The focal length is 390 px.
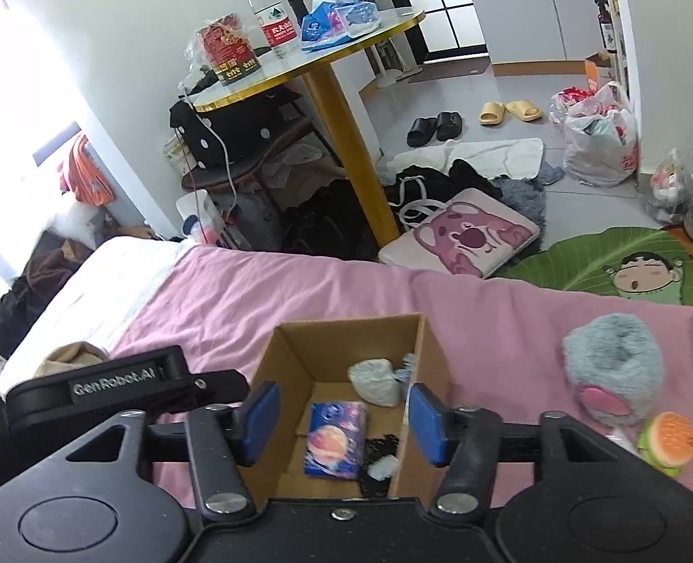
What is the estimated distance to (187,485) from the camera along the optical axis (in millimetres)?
370

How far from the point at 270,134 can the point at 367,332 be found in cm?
110.1

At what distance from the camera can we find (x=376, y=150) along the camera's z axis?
1723 millimetres

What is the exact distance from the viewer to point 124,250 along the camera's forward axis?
96.3cm

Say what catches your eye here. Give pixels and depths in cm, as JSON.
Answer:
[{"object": "grey plush", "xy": [613, 353], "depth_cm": 25.4}, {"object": "cardboard box", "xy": [428, 359], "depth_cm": 29.9}, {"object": "blue packet", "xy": [335, 437], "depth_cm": 32.9}, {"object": "bed", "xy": [332, 290], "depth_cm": 50.3}]

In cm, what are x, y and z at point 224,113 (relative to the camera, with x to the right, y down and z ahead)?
(-38.7, -53.7, 112.3)

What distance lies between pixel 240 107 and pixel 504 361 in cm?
114.3

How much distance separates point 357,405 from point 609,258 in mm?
908

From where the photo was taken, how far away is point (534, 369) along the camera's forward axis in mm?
326

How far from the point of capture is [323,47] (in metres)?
0.621

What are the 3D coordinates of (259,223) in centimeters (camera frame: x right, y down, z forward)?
(-29.7, -20.2, 131.5)

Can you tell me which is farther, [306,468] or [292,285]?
[292,285]

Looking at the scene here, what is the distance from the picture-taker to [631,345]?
0.806 feet

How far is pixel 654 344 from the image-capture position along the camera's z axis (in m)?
0.236

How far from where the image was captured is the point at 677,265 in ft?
2.501

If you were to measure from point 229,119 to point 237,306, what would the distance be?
82.5cm

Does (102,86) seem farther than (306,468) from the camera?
Yes

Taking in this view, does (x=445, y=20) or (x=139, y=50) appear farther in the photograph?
(x=445, y=20)
